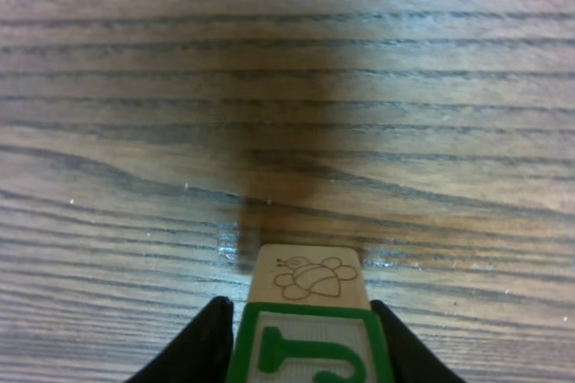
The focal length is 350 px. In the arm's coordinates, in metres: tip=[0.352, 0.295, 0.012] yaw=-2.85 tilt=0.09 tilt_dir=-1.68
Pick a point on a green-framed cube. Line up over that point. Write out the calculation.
Green-framed cube: at (307, 356)
Spot straight below the gripper: (306, 280)
Offset right in the picture ≈ 0.000 m
Offset up in the picture ≈ 0.013 m, ignoring height (the point only appears below the landing spot because of the viewpoint)
Picture right, in the arm's axes = (cos(yaw), sin(yaw)) = (cos(-2.85), sin(-2.85)) = (-0.958, -0.287)
Picture up, in the arm's axes = (-sin(yaw), cos(yaw)) = (0.287, -0.958)
Move = offset right * picture right + offset up * picture up = 0.000 * (-0.958, -0.287) + 0.013 * (0.287, -0.958) = (0.004, -0.012) m
Target = tip + move = (0.352, 0.295) + (0.004, -0.012) = (0.356, 0.283) m
Length of the move = sqrt(0.004^2 + (-0.012)^2) = 0.013 m
Lined up already (within 0.02 m)? 0.013 < 0.02, so yes
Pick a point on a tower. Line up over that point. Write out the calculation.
Tower: at (311, 273)
Spot straight below the gripper: (306, 280)
Offset right in the picture ≈ 0.001 m
Offset up in the picture ≈ 0.013 m
Picture right, in the arm's axes = (cos(yaw), sin(yaw)) = (cos(-2.85), sin(-2.85)) = (-0.958, -0.287)
Picture up, in the arm's axes = (-sin(yaw), cos(yaw)) = (0.287, -0.958)
Move = offset right * picture right + offset up * picture up = 0.001 * (-0.958, -0.287) + 0.013 * (0.287, -0.958) = (0.003, -0.013) m
Target = tip + move = (0.352, 0.295) + (0.003, -0.013) = (0.355, 0.282) m
Length of the move = sqrt(0.003^2 + (-0.013)^2) = 0.013 m
Lined up already (within 0.02 m)? 0.013 < 0.02, so yes
